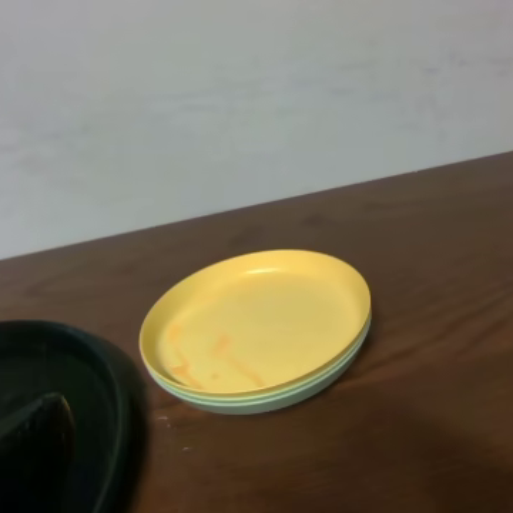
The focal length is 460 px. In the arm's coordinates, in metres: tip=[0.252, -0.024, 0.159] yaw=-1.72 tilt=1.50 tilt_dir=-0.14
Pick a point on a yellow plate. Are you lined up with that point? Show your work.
Yellow plate: pixel (255, 322)
Spot straight below the gripper: below the image
Error right in the image ≈ -0.056 m
Error up in the image ≈ 0.252 m
Image right, in the arm's axes = (cos(yaw), sin(yaw)) = (cos(-1.72), sin(-1.72)) = (-0.149, -0.989)
Image up, in the arm's axes = (-sin(yaw), cos(yaw)) = (0.989, -0.149)
Move = error right * image right + error up * image up = -0.056 * (-0.149, -0.989) + 0.252 * (0.989, -0.149) = (0.258, 0.018) m
Goal = tip + move = (0.252, -0.024) + (0.258, 0.018) = (0.510, -0.006) m
Length of the move = sqrt(0.258^2 + 0.018^2) = 0.259 m
Lined up (within 0.02 m)? 0.259 >= 0.02, so no
